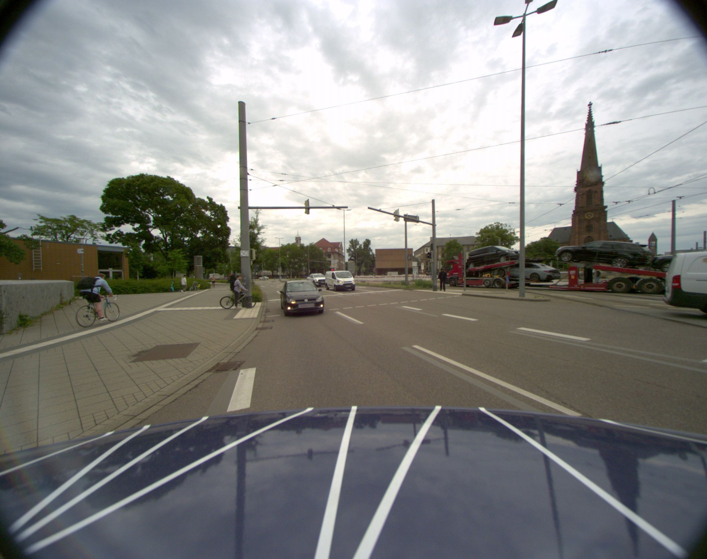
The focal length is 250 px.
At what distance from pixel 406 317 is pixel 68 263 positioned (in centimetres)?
3467

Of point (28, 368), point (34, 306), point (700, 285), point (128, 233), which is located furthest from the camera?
point (128, 233)

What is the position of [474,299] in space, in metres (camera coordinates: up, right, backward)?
(-0.98, 6.92, -14.41)

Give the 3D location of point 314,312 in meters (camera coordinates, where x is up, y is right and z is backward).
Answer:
(-1.21, -1.64, -10.03)

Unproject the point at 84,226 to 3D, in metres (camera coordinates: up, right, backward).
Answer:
(13.45, -65.76, -60.42)

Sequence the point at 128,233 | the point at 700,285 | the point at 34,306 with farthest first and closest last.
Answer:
the point at 128,233, the point at 34,306, the point at 700,285

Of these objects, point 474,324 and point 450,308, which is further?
point 450,308

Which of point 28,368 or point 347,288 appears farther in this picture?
point 347,288

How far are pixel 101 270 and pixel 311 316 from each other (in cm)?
3091

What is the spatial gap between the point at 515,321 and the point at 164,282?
102 feet

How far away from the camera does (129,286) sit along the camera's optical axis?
76.7 feet

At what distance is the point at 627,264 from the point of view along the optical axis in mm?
15420

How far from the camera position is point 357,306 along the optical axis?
1340cm

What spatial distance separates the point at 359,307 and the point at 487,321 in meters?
6.24

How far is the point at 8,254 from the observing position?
1912cm

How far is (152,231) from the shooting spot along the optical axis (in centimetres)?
4590

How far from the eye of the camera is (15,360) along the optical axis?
5.12 m

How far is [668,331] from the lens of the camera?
6132mm

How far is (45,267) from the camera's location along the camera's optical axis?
23.8 meters

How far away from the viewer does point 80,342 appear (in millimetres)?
6454

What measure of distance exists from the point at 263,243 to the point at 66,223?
229ft

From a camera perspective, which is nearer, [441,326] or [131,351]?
[131,351]

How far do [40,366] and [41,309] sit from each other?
8.10 metres
